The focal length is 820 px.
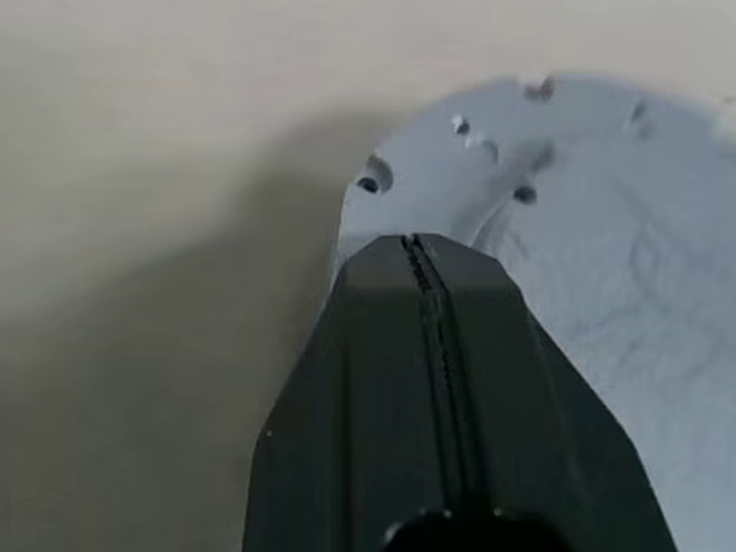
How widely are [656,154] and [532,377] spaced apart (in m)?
0.070

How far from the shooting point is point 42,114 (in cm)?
12.5

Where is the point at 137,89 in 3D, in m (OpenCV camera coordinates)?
(-0.040, -0.032, 0.136)

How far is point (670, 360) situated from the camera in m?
0.112

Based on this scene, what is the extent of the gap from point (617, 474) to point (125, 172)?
92 millimetres

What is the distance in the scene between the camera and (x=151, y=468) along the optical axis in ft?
0.357

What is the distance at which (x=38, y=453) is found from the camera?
0.103m

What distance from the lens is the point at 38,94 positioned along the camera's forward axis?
0.413 feet

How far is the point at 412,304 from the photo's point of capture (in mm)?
74

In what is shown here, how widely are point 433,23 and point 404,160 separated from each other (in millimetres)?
82

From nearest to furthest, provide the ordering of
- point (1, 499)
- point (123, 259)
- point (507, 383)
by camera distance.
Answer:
point (507, 383), point (1, 499), point (123, 259)

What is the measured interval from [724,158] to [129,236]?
9.2 cm

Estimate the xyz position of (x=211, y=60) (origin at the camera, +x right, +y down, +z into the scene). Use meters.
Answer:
(-0.029, -0.040, 0.147)

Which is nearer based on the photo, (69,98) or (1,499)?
(1,499)

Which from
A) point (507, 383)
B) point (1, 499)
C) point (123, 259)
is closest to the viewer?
point (507, 383)

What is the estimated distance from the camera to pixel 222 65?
14.8cm

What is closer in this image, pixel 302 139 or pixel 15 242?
pixel 15 242

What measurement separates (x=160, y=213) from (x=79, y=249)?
0.048 ft

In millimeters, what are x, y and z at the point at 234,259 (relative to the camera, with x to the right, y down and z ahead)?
(-22, -3, 130)

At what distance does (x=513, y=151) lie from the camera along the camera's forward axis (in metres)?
0.119

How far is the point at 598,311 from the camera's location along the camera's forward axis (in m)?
0.113

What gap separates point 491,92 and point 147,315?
0.062m
